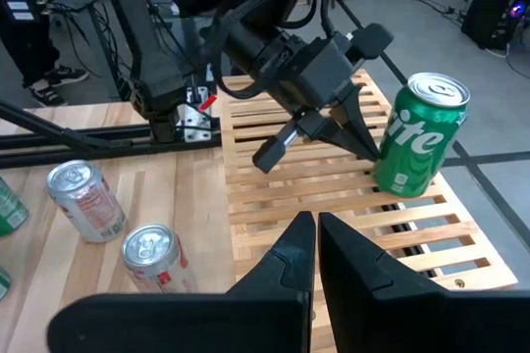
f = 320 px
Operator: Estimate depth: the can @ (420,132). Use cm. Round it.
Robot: ~29 centimetres
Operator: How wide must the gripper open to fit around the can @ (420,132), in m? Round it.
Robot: ~0.06 metres
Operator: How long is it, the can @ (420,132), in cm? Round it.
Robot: ~13 centimetres
